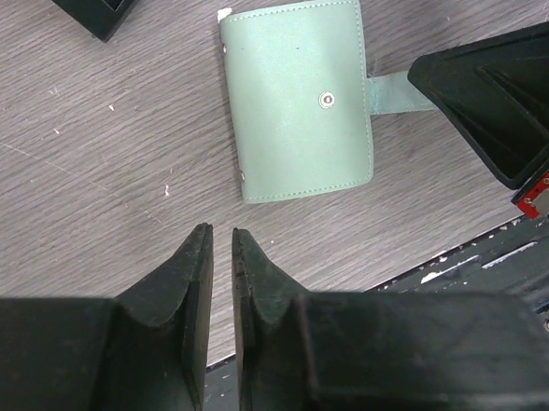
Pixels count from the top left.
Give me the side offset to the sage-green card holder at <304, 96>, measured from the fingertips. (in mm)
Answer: right by 45 mm
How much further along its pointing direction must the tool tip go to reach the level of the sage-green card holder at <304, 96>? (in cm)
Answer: 10.0 cm
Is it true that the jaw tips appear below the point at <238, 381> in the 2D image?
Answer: no
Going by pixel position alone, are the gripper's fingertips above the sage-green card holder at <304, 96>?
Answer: no
